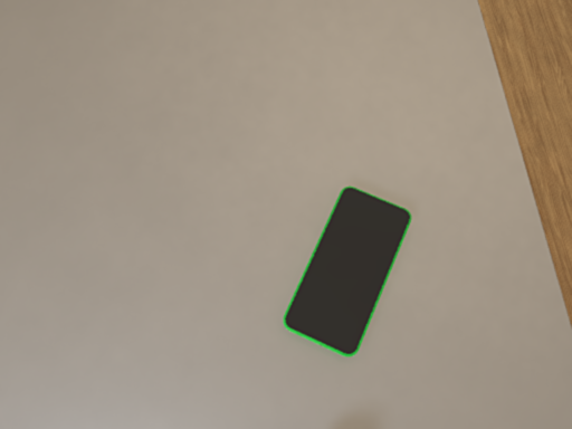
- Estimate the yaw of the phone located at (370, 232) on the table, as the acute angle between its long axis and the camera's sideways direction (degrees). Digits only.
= 65
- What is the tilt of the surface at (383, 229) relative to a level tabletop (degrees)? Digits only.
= 0
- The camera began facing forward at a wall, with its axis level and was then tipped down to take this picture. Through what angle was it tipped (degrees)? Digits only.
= 72
